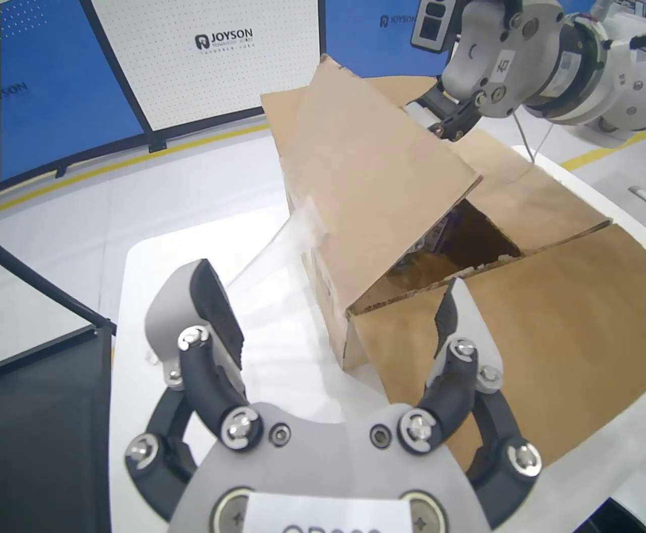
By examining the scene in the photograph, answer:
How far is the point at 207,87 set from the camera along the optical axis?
1.768 meters

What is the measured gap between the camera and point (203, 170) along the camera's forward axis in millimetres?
1722

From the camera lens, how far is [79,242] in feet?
4.363

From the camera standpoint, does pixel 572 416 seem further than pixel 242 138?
No

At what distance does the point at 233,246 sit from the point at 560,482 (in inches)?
21.28

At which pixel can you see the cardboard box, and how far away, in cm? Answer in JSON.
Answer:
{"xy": [530, 328], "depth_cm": 15.9}

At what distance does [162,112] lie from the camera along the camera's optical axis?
1.777 meters

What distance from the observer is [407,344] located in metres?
0.160

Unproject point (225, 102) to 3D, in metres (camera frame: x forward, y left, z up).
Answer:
(1.889, 0.826, 1.329)

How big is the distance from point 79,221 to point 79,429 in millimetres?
1605

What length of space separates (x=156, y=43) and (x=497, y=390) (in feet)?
7.806

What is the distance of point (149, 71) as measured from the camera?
156.1cm

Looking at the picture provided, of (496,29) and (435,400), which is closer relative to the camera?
(435,400)

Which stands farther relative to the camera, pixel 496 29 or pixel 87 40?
pixel 87 40

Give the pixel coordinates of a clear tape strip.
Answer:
(302, 222)

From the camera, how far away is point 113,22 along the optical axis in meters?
1.294

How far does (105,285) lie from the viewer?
1138 millimetres

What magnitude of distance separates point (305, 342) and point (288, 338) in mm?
24

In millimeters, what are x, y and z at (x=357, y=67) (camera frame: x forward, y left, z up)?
(2060, -265, 1760)
